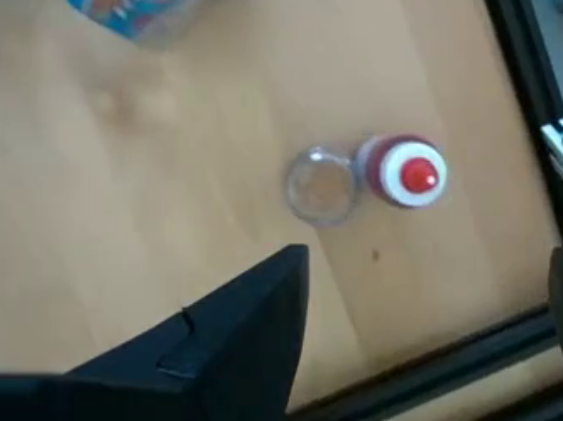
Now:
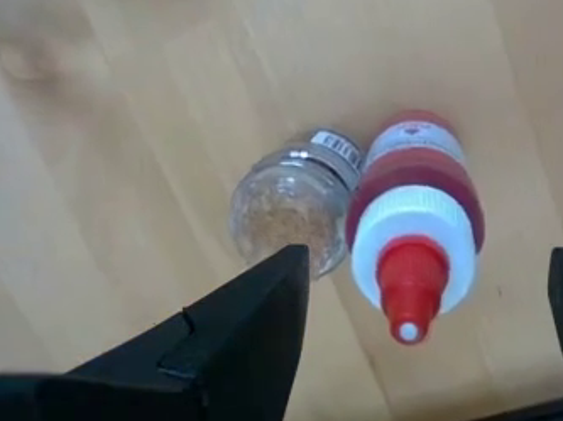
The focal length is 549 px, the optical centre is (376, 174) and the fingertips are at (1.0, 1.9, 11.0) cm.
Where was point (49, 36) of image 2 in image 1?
[133, 85]
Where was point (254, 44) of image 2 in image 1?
[276, 91]
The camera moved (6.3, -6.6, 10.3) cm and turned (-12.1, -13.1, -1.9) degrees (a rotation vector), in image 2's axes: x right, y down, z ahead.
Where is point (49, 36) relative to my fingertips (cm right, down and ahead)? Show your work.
Same point in image 1: (133, 85)
Lens distortion: small
Without the rotation = (133, 85) rotated by (12.1, 13.1, 1.9) degrees = (267, -35)
Parallax in x = 267 - 49 = 218 px
Pixels from centre = 267 - 376 = -109 px
Depth = (focal length × move right - pixels from centre × move ahead) / parallax = (549 × 6.3 - (-109) × 10.3) / 218 = (3458.7 - (-1122.7)) / 218 = 4581.4 / 218 = 21.0 cm
Right of the camera ≈ -12.7 cm
Down from the camera ≈ -5.3 cm
From the fingertips = (right, down, depth) - fingertips = (-12.7, -5.3, 21.0) - (1.0, 1.9, 11.0) = (-13.7, -7.2, 10.0) cm
Between the fingers? no
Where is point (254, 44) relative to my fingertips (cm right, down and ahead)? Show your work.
Same point in image 1: (276, 91)
Lens distortion: small
Without the rotation = (276, 91) rotated by (12.1, 13.1, 1.9) degrees = (406, -33)
Parallax in x = 406 - 254 = 152 px
Pixels from centre = 406 - 376 = 30 px
Depth = (focal length × move right - pixels from centre × move ahead) / parallax = (549 × 6.3 - 30 × 10.3) / 152 = (3458.7 - 309) / 152 = 3149.7 / 152 = 20.7 cm
Right of the camera = (x - centre x) × depth / focal length = (254 - 376) × 20.7 / 549 = -4.6 cm
Down from the camera = (y - centre y) × depth / focal length = (44 - 174) × 20.7 / 549 = -4.9 cm
From the fingertips = (right, down, depth) - fingertips = (-4.6, -4.9, 20.7) - (1.0, 1.9, 11.0) = (-5.6, -6.8, 9.7) cm
Between the fingers? no
